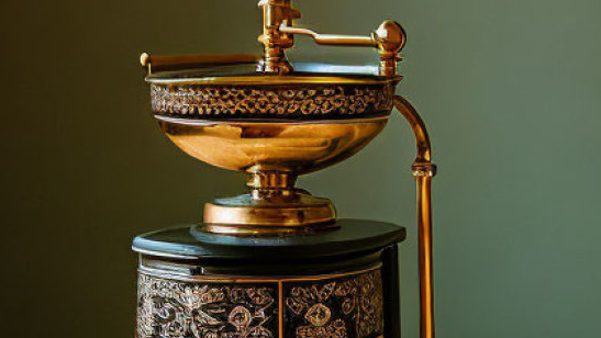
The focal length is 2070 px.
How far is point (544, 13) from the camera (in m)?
1.380
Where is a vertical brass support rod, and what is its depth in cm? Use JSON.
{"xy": [424, 267], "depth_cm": 106.9}
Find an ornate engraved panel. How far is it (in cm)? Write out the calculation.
Position in the image: (274, 101)
Edge pixels: (153, 101), (392, 99)
Size in the image = sqrt((392 - 153)^2 + (101 - 99)^2) = 239 px
Physical size: about 11.3 cm
Depth = focal length * physical size / size in the image = 2070 * 11.3 / 239 = 97.9 cm
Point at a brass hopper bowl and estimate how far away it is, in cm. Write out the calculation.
Position in the image: (275, 114)
Edge pixels: (202, 160), (402, 33)
Size in the image = sqrt((402 - 202)^2 + (160 - 33)^2) = 237 px
Physical size: about 11.4 cm
Depth = focal length * physical size / size in the image = 2070 * 11.4 / 237 = 99.6 cm
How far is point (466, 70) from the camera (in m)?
1.413
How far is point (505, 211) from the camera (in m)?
1.407
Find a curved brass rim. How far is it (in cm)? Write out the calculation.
Position in the image: (278, 80)
Edge pixels: (144, 80), (401, 78)
Size in the image = sqrt((401 - 144)^2 + (80 - 78)^2) = 257 px
Physical size: about 12.0 cm
Depth = focal length * physical size / size in the image = 2070 * 12.0 / 257 = 96.7 cm
